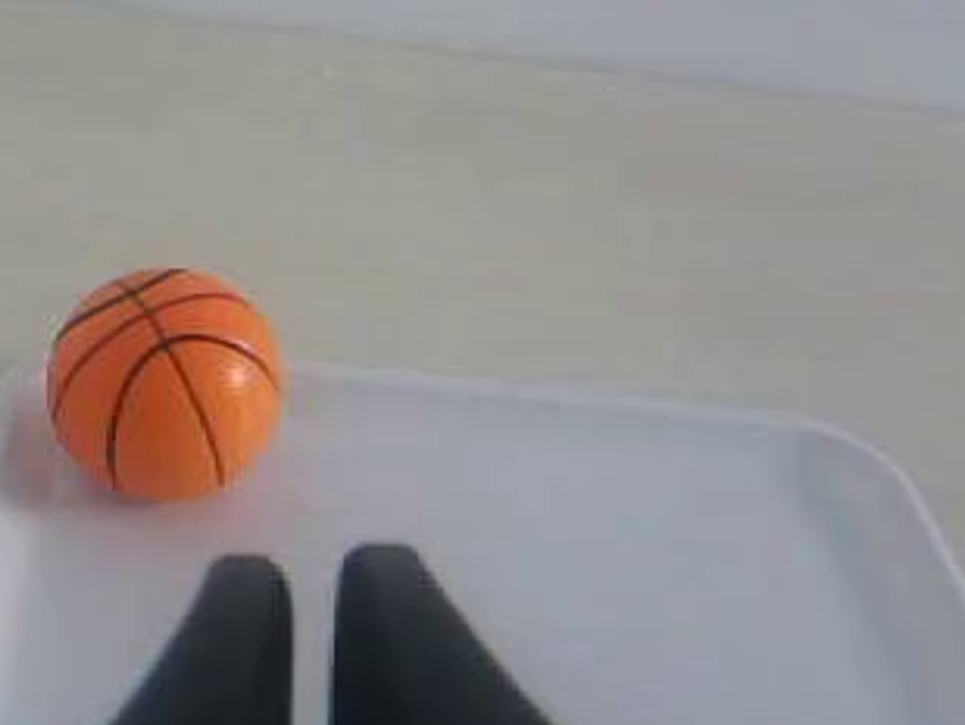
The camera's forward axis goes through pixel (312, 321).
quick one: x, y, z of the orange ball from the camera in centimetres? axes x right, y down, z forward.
-3.5, 1.5, 36.9
